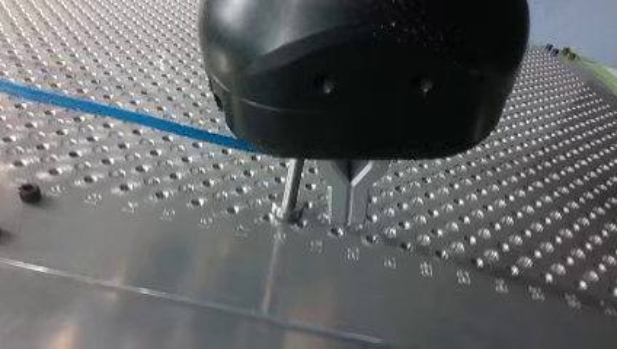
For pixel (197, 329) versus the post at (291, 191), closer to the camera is pixel (197, 329).
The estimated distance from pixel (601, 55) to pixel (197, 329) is 965 millimeters.
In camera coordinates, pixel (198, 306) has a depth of 188 millimeters.
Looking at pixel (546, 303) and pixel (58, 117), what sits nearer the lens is pixel (546, 303).
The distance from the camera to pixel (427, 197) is 301 millimeters.
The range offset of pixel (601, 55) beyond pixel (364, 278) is 640 millimeters.
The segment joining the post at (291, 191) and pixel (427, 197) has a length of 107 millimeters.
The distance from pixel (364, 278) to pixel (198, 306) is 81 millimeters.
